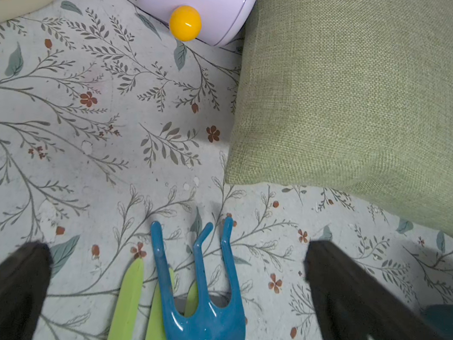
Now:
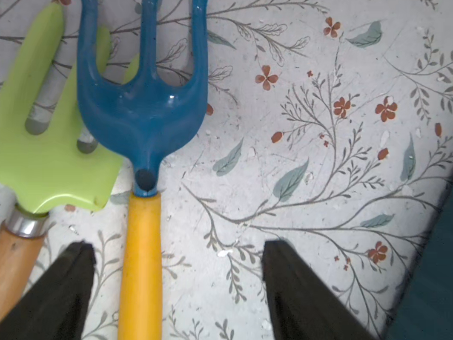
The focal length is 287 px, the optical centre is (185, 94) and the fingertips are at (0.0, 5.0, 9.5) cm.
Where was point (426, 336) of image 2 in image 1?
out of view
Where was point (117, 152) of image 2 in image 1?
out of view
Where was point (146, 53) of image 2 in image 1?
[200, 285]
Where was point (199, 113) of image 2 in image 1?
[242, 328]
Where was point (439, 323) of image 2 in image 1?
out of view
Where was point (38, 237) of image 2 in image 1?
out of view
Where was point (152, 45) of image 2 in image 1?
[203, 277]
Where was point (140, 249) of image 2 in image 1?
out of view
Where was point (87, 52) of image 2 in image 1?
[166, 294]
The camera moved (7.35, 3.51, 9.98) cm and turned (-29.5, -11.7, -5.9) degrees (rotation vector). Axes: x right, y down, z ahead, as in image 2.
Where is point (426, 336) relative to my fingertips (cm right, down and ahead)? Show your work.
Same point in image 1: out of view, so can't triangulate
Depth: about 17.8 cm
Right of the camera: about 15.1 cm
Down from the camera: about 14.1 cm
From the fingertips = (right, down, depth) - fingertips = (15.1, 14.1, 17.8) - (0.0, 5.0, 9.5) = (15.1, 9.1, 8.3) cm
Would closing now pinch that exact spot? no
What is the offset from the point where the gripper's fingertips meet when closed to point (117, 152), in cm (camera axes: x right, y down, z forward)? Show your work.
Same point in image 1: out of view, so can't triangulate
Depth: about 14.4 cm
Right of the camera: about -3.4 cm
Down from the camera: about 2.7 cm
From the fingertips = (right, down, depth) - fingertips = (-3.4, 2.7, 14.4) - (0.0, 5.0, 9.5) = (-3.4, -2.3, 4.9) cm
Would closing now pinch that exact spot? no
